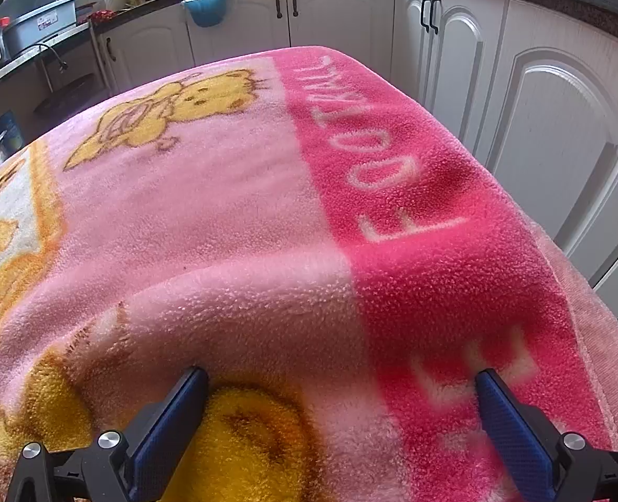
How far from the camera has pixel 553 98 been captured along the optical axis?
1.009 ft

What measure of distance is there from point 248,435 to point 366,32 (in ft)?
4.449

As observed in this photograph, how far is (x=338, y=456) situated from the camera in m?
0.075

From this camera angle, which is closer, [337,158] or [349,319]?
[349,319]

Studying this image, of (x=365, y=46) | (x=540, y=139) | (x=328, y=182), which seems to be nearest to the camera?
(x=328, y=182)

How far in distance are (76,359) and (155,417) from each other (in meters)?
0.046

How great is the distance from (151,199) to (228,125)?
0.083 m

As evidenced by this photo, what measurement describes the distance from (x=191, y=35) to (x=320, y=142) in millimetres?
1282

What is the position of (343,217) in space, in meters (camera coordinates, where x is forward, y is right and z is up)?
(0.133, 0.014, 0.014)

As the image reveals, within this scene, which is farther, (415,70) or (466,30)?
(415,70)

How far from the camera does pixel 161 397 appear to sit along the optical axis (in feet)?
0.298

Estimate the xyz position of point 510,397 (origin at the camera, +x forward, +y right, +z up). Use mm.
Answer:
(70, 56, -40)

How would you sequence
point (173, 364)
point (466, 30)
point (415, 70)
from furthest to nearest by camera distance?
1. point (415, 70)
2. point (466, 30)
3. point (173, 364)

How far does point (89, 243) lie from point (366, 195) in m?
0.145

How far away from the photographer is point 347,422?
0.266 ft

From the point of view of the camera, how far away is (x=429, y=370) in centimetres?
8.8

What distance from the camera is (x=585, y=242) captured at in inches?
11.28

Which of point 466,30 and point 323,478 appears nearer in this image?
point 323,478

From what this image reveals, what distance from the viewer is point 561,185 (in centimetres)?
32.8

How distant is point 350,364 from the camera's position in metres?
0.091

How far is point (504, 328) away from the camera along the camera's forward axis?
9.1cm

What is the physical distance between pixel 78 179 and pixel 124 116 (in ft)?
0.382

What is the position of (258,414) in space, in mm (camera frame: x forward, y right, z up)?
(85, -16, -47)
